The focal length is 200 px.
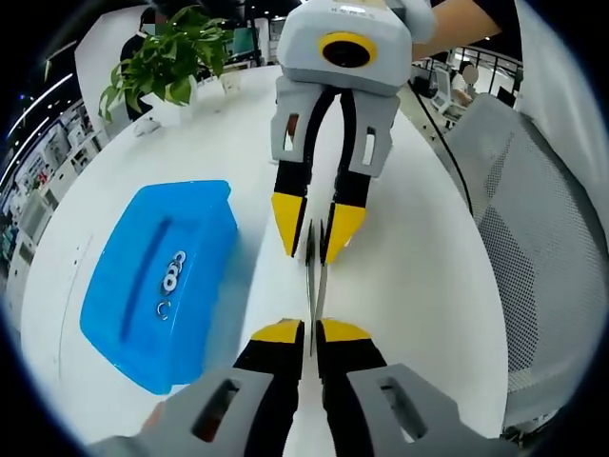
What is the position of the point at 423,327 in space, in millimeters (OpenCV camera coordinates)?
(92, 78, 126)

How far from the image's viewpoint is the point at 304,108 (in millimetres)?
116

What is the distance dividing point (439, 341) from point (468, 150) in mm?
289

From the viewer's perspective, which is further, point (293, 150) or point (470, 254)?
point (470, 254)

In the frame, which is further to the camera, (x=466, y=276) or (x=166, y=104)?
(x=166, y=104)

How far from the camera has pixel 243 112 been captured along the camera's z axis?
15.80 inches

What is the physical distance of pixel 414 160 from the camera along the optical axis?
0.869 ft

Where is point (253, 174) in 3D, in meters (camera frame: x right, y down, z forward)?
(-0.070, -0.070, 0.243)

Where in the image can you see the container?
[125, 305]

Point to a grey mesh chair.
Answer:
(542, 257)

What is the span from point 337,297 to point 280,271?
51mm

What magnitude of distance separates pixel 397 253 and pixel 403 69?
14.7 cm

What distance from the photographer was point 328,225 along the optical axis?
0.141 metres

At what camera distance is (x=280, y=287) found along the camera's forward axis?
15.3 centimetres

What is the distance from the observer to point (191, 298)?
109 mm

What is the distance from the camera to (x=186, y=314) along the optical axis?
100 millimetres

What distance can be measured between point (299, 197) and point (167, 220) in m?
0.171

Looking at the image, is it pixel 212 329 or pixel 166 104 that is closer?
pixel 212 329

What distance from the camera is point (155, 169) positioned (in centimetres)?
27.4
